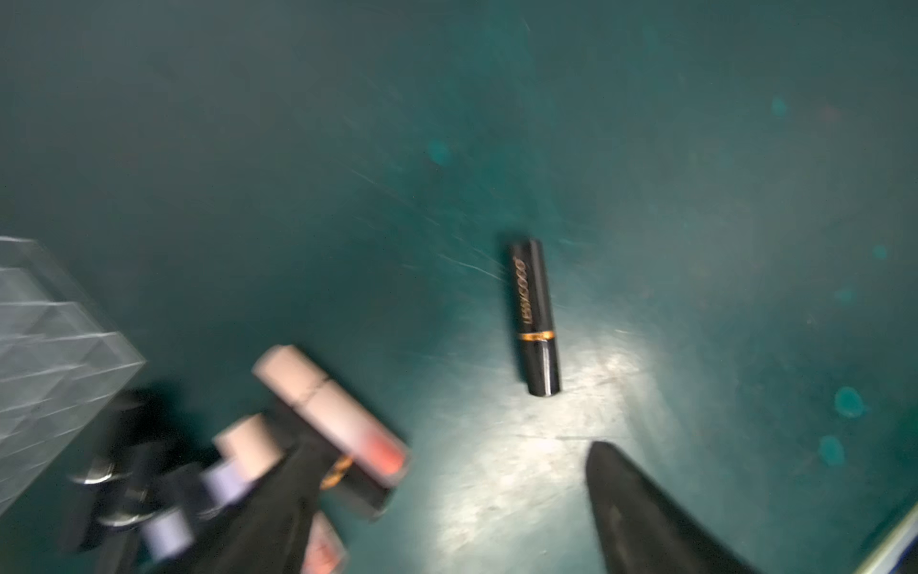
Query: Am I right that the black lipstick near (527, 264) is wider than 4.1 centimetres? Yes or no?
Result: no
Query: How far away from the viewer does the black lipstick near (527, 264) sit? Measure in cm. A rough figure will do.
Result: 18 centimetres
